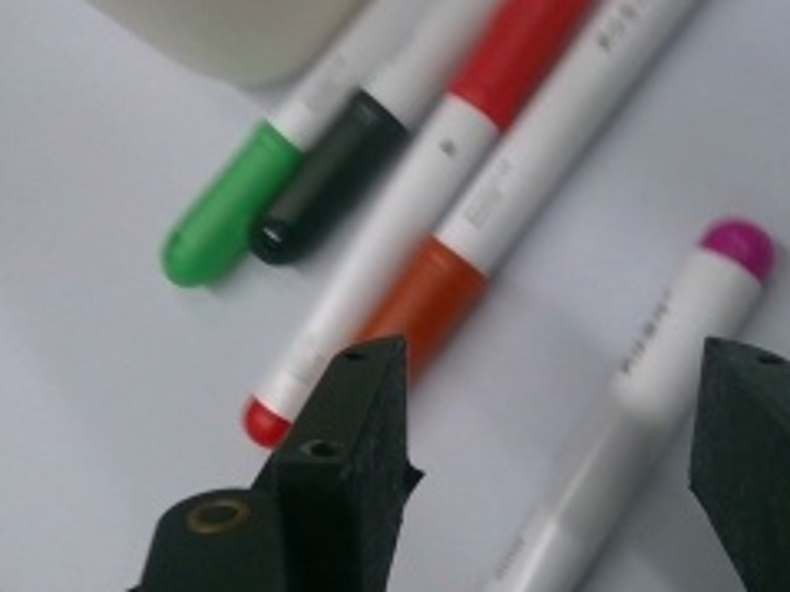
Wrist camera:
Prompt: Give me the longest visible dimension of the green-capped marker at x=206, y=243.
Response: 0.046 metres

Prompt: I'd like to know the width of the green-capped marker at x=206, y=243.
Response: 0.014 metres

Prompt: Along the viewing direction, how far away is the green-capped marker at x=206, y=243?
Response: 0.183 metres

